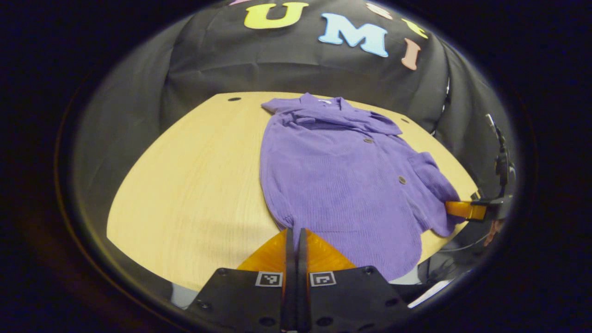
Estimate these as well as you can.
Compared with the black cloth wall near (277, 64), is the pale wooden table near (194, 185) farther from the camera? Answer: No
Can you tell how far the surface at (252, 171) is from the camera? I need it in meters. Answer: 0.216
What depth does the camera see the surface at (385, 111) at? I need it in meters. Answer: 0.651
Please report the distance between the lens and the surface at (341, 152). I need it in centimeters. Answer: 26.1
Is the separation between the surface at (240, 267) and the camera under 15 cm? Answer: Yes
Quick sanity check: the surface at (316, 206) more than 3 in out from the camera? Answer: Yes
